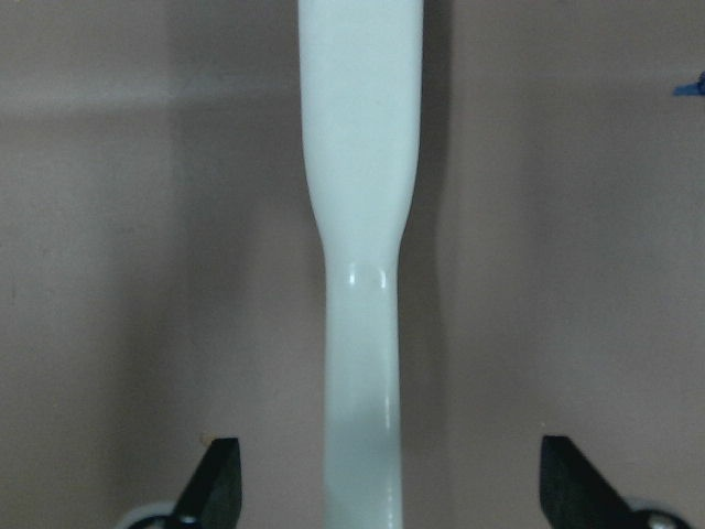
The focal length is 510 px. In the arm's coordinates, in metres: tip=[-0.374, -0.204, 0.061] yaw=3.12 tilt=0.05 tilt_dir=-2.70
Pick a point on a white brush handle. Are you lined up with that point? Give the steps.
White brush handle: pixel (360, 44)
Where the gripper would land: (394, 447)
Error right in the image ≈ -0.008 m
Error up in the image ≈ 0.125 m
Image right, in the arm's axes = (cos(yaw), sin(yaw)) = (cos(3.12), sin(3.12)) = (-1.000, 0.022)
Image up, in the arm's axes = (-sin(yaw), cos(yaw)) = (-0.022, -1.000)
Move = error right · image right + error up · image up = -0.008 · (-1.000, 0.022) + 0.125 · (-0.022, -1.000) = (0.005, -0.125) m
Goal = tip + move = (-0.374, -0.204) + (0.005, -0.125) = (-0.369, -0.329) m
Distance to move = √(0.005² + (-0.125)²) = 0.125 m
Lined up (within 0.02 m)? 0.125 ≥ 0.02, so no
